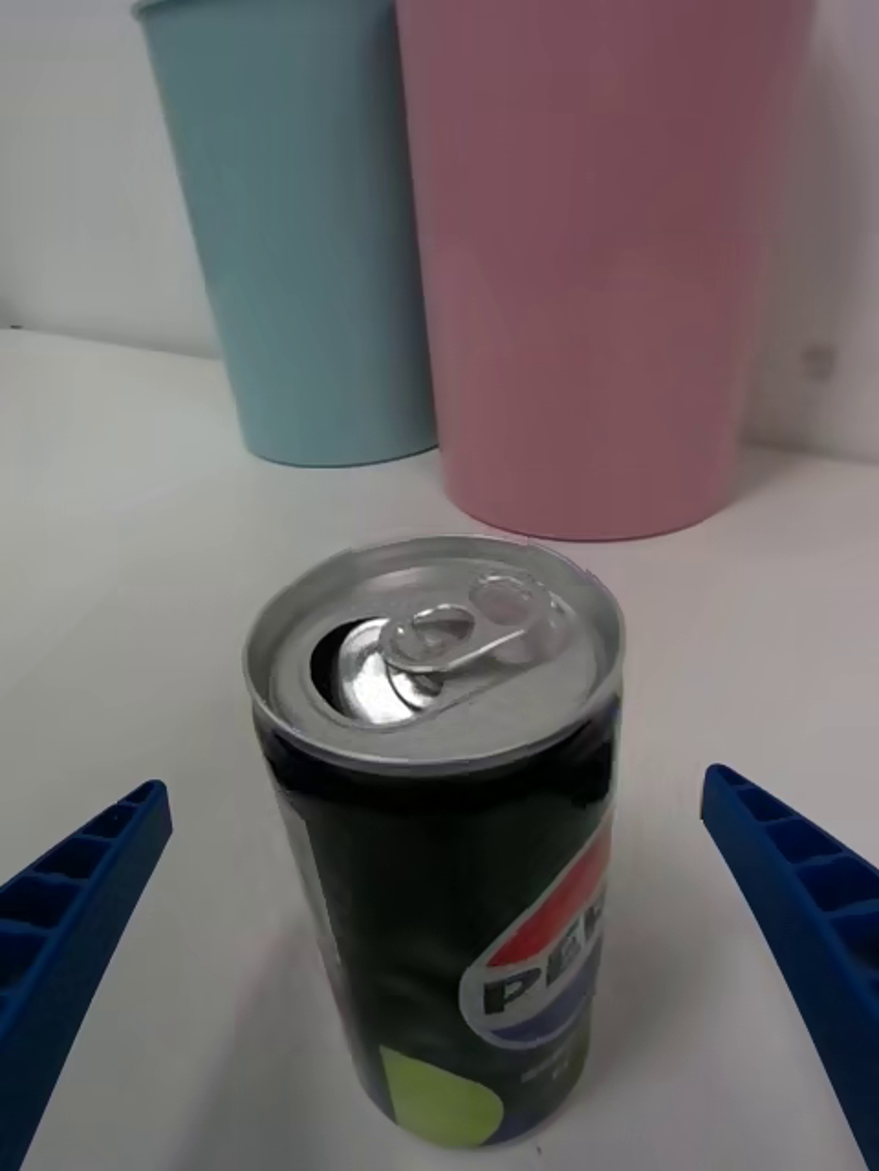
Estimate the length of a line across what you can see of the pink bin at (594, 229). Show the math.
True size ≈ 13.6 cm
Edge pixels: (423, 269), (760, 269)
Size in the image = 760 − 423 = 337 px
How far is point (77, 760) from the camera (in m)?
0.230
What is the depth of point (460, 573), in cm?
11.5
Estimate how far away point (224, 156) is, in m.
0.336
